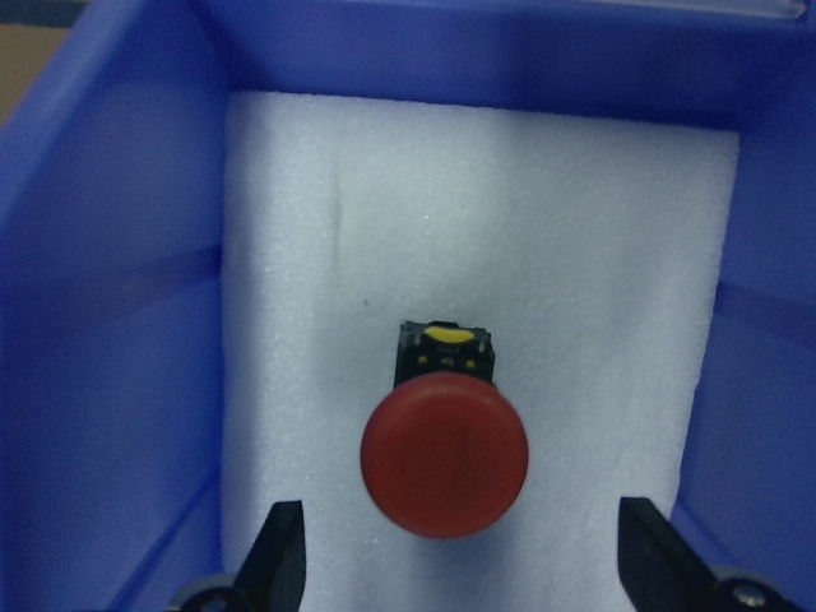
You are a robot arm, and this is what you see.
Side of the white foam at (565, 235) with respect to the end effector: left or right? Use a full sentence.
In this image, the white foam at (565, 235) sits on the gripper's right.
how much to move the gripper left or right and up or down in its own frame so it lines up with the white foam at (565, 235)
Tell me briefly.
It's 4.0 centimetres right and 7.7 centimetres up.
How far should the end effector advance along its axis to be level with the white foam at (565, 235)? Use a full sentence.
To be level with the white foam at (565, 235), the gripper must still advance 5.1 centimetres.
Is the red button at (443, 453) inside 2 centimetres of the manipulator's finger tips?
No
